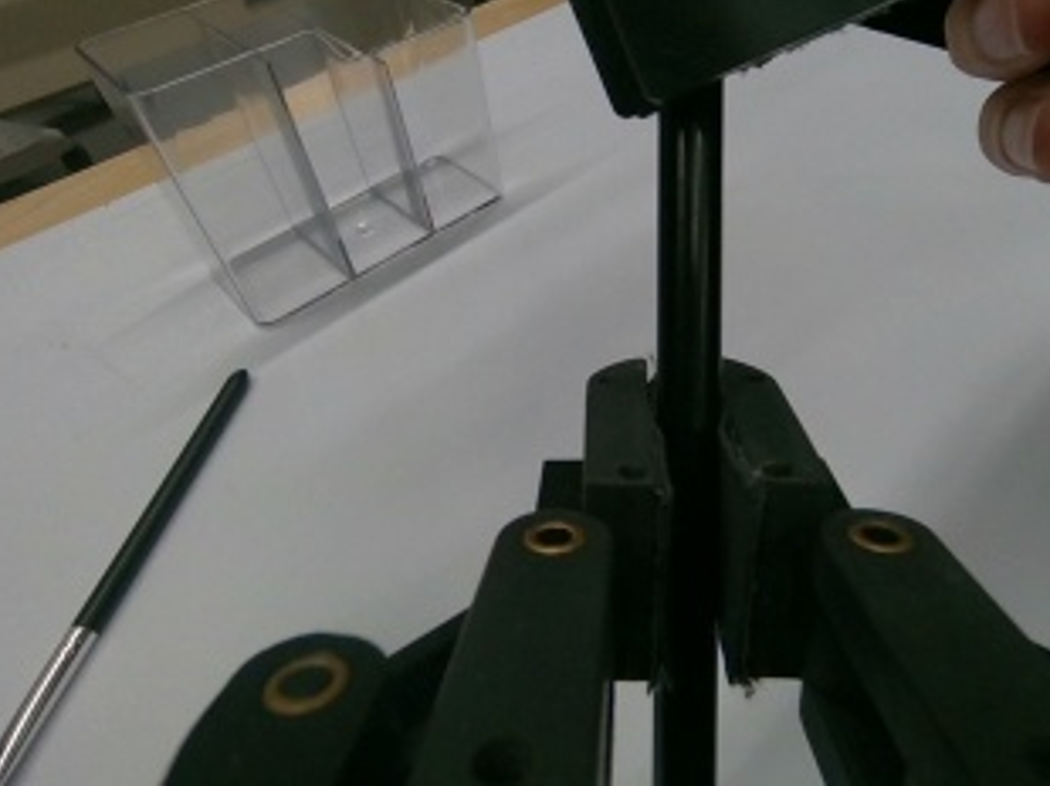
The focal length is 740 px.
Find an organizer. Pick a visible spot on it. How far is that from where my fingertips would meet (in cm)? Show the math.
Where the fingertips would meet: pixel (663, 427), depth ~ 11.4 cm
Organizer: pixel (296, 86), depth ~ 25.5 cm
Forward = object depth - fingertip depth = 25.5 - 11.4 = 14.1 cm
Right of the fingertips ~ -11.6 cm
Down from the fingertips ~ -10.9 cm
Distance = sqrt(forward**2 + right**2 + down**2) = sqrt(14.1**2 + (-11.6)**2 + (-10.9)**2) = 21.3 cm
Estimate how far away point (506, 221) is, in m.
0.337
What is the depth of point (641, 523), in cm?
7.1
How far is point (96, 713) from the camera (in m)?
0.198
